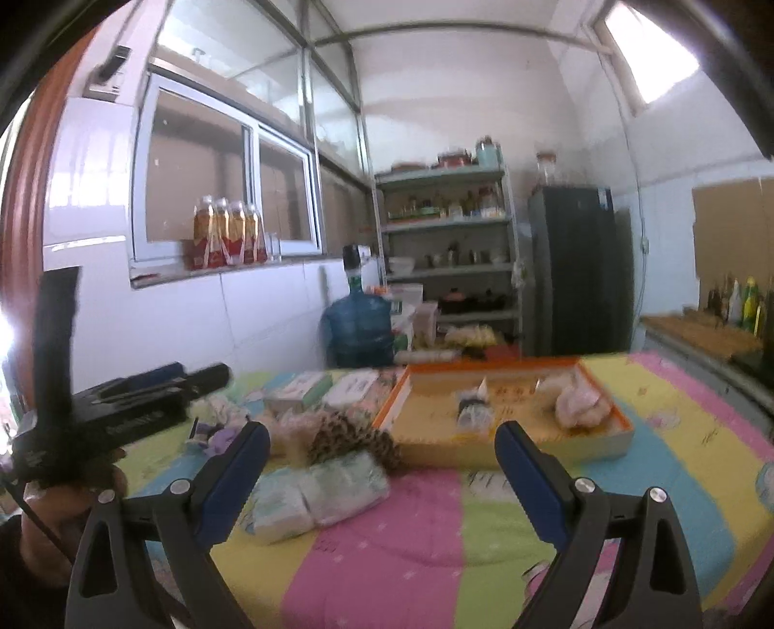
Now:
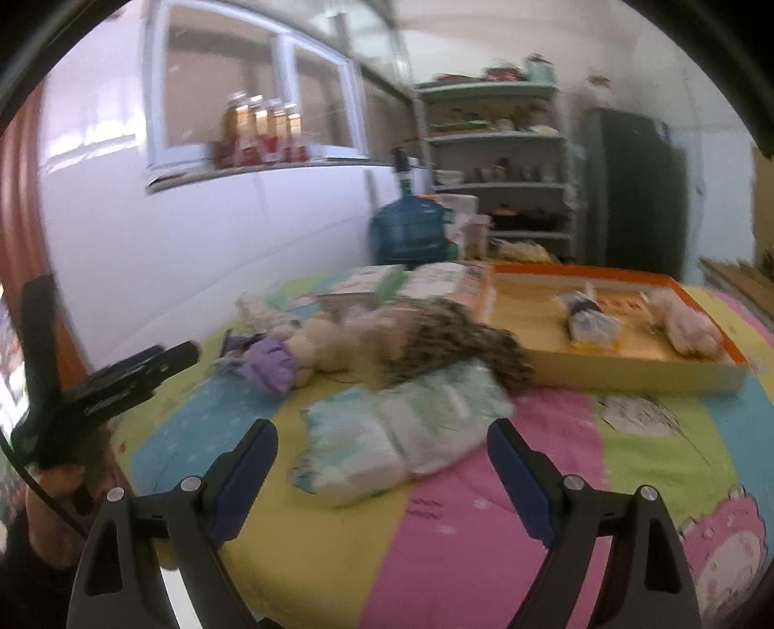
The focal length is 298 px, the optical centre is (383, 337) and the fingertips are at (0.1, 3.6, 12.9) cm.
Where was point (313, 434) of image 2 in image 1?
[256, 496]
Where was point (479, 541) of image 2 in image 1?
[358, 567]
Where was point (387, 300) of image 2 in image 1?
[313, 405]
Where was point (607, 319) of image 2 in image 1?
[486, 413]
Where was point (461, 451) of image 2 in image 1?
[350, 510]
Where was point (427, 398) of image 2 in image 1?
[327, 475]
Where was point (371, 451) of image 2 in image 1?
[289, 508]
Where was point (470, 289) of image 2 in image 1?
[375, 396]
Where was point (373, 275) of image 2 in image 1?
[307, 383]
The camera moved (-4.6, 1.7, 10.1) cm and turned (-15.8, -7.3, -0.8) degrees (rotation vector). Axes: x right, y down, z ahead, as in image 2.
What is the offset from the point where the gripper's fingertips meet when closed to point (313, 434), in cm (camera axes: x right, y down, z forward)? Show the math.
Match in image 1: (256, 496)
Lens distortion: too large to triangulate
Estimated depth ~ 17.9 cm
Right of the camera ~ -4.5 cm
Down from the camera ~ 6.2 cm
From the fingertips = (right, down, depth) - fingertips = (-4.5, 6.2, 17.9) - (0.1, 3.6, 12.9) = (-4.6, 2.6, 5.0) cm
If I closed now, would that point be between the fingertips? no
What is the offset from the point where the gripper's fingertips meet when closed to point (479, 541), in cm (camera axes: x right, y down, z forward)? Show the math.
Match in image 1: (358, 567)
Lens distortion: too large to triangulate
Estimated depth ~ 12.2 cm
Right of the camera ~ 5.0 cm
Down from the camera ~ 10.6 cm
From the fingertips = (right, down, depth) - fingertips = (5.0, 10.6, 12.2) - (0.1, 3.6, 12.9) = (4.9, 7.0, -0.7) cm
If I closed now, would that point be between the fingertips? no
